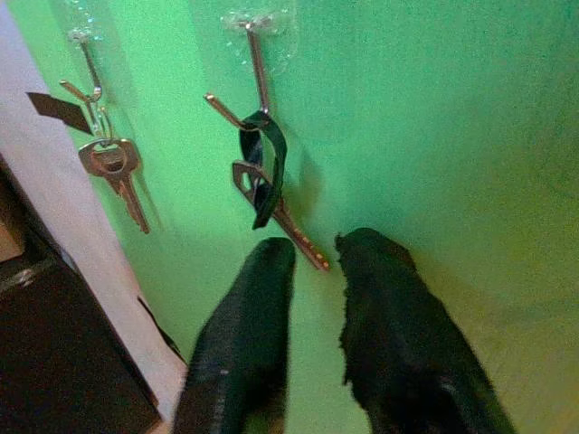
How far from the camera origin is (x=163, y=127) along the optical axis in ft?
0.467

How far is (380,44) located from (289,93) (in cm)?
2.8

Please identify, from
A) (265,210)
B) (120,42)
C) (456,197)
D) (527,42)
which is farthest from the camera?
(120,42)

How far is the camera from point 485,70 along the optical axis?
0.202 feet

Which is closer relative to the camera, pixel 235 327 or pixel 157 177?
pixel 235 327

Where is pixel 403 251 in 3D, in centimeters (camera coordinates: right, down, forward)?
(2.9, 1.0, 9.2)

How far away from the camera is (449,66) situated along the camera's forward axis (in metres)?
0.065

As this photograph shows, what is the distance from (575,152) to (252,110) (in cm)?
7.5

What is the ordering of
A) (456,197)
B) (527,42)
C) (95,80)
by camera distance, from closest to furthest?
(527,42) → (456,197) → (95,80)

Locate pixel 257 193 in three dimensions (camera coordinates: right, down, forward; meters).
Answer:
(-0.009, -0.006, 0.107)

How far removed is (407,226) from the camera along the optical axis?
89 millimetres

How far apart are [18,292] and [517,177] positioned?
65.2cm

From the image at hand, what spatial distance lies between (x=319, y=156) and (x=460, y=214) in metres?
0.037

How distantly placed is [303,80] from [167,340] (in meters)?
0.328

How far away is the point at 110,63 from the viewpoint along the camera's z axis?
0.479 feet

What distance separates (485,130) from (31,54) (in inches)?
9.60

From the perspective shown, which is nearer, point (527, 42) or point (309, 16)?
point (527, 42)

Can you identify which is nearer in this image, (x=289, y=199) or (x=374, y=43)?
(x=374, y=43)

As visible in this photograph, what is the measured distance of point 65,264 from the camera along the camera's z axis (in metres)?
0.568

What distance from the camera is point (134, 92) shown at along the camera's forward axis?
0.476 ft

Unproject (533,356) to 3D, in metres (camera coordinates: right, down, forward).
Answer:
(0.056, 0.033, 0.084)

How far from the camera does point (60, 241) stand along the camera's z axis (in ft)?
1.901

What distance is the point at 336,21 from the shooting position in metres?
0.075
